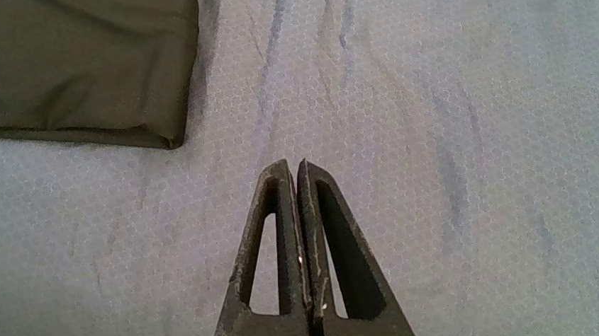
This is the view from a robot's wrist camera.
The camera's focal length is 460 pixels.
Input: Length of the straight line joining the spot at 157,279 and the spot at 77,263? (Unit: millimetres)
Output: Close to 55 mm.
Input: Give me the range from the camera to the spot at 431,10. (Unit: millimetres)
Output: 390 mm from the camera.
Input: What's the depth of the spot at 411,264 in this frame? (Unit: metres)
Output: It's roughly 0.286 m from the lens.
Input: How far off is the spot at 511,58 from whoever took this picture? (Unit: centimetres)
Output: 36.9 cm.
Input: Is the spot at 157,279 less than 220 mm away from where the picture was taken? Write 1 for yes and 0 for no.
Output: 0
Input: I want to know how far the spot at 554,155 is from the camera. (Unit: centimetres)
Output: Roughly 33.2 cm.
